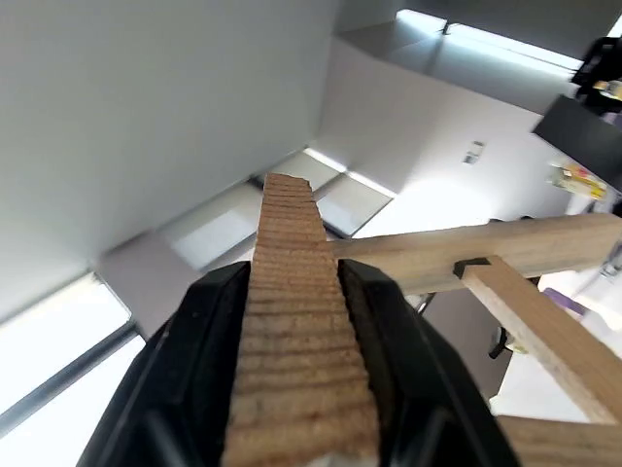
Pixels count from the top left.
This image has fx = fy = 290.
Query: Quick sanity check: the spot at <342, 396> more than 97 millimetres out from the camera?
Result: No.
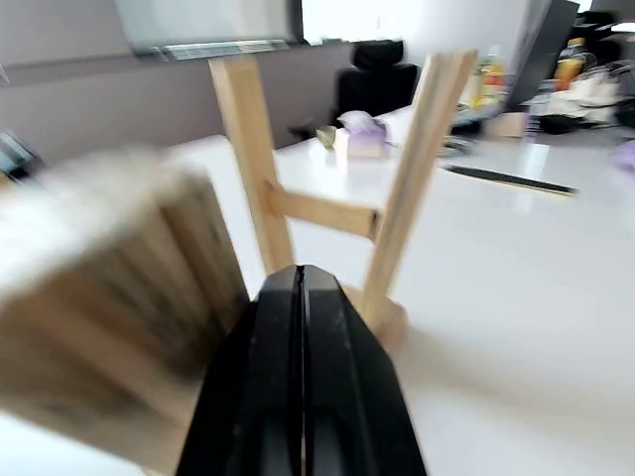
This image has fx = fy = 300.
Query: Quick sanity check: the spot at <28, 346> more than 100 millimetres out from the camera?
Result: No.
